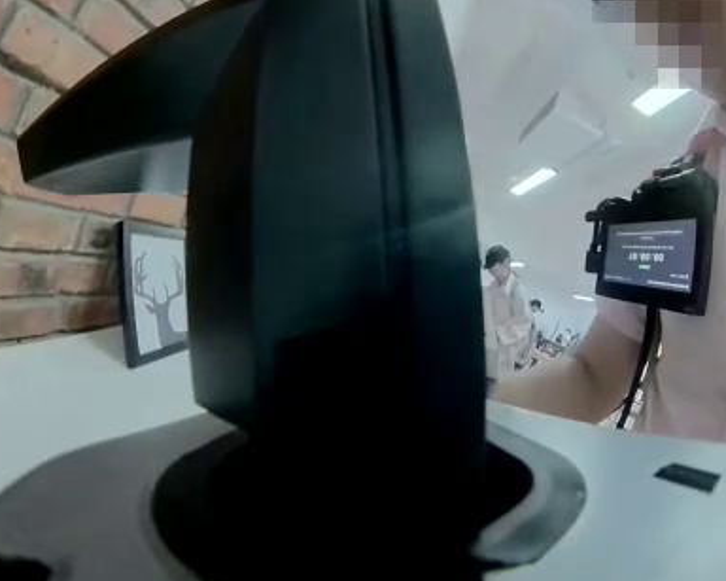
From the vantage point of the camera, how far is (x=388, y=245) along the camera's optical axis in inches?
2.35

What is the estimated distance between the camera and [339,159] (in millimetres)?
58

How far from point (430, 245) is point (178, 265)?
1.637ft

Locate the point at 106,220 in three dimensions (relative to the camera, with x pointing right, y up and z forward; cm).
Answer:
(-34.4, 8.2, 29.8)

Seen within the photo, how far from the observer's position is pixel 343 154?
2.28 inches

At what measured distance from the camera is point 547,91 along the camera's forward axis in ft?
6.14

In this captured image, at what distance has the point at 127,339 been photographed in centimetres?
32.4

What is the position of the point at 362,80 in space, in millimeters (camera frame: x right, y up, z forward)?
(0, 49, 56)

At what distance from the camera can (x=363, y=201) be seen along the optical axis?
58mm

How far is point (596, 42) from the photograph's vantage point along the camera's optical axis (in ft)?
4.01

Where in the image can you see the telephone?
[329,265]

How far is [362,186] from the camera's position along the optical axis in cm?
5.8

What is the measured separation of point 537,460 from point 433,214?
0.06 m
